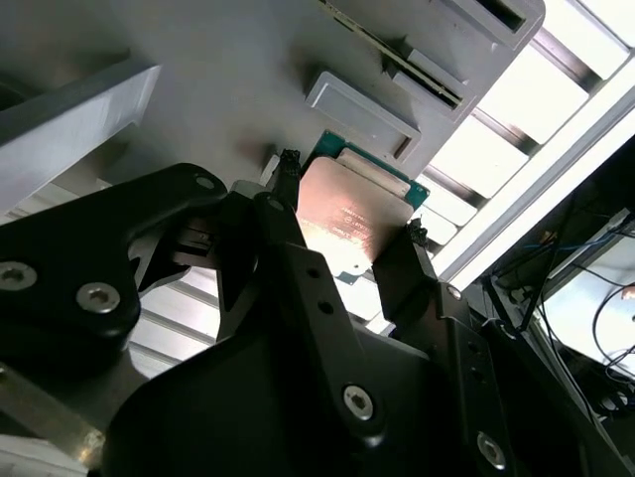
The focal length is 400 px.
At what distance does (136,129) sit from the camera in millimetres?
206

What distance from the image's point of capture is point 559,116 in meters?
0.204

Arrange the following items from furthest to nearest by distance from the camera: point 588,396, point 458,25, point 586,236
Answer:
point 588,396 > point 586,236 > point 458,25

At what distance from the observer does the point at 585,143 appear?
211 mm

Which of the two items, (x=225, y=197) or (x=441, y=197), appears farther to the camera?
(x=441, y=197)

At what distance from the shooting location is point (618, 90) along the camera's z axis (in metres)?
0.196

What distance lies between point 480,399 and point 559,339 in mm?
1491

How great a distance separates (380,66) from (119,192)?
14.1cm

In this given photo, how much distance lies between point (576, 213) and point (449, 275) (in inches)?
44.65

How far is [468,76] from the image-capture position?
0.186 meters

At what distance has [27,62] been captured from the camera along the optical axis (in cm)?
18.9

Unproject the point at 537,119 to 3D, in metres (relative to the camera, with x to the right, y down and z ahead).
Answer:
(0.116, -0.061, 0.205)

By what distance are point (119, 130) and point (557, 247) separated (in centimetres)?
113.4

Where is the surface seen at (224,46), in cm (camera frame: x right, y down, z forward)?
(-4.2, -8.9, 18.2)

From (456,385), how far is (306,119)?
15.5 cm

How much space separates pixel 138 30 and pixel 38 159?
0.301ft

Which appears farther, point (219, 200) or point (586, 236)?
point (586, 236)

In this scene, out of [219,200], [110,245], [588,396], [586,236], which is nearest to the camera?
[110,245]

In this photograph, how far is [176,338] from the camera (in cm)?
30.5

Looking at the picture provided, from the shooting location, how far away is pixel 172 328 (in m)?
0.300

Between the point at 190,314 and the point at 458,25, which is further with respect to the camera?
the point at 190,314

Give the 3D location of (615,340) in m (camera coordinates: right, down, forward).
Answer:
(1.002, 0.346, 1.301)

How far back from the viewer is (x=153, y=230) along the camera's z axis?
0.288ft
